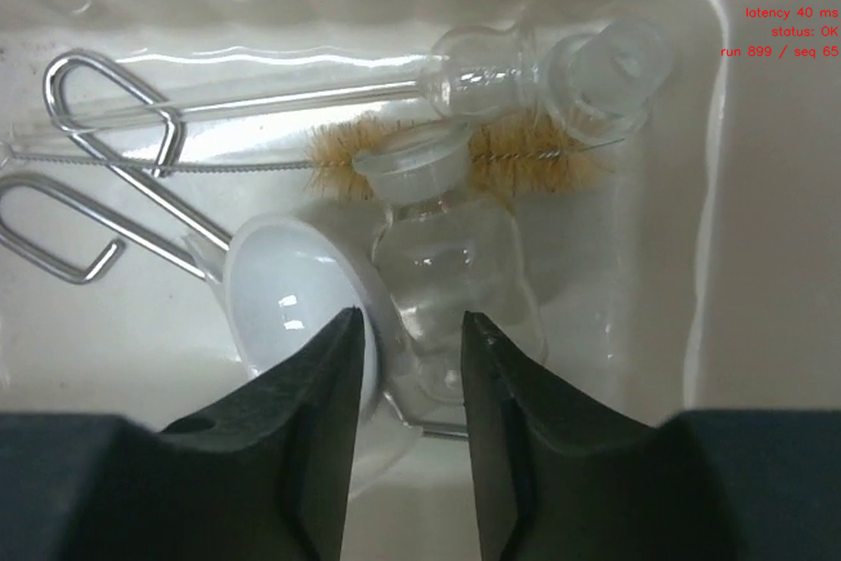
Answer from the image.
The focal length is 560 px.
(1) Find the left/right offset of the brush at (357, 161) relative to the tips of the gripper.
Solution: left 1.6 centimetres
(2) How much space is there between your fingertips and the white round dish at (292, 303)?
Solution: ~3.5 centimetres
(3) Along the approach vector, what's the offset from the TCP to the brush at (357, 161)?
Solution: ~4.5 centimetres
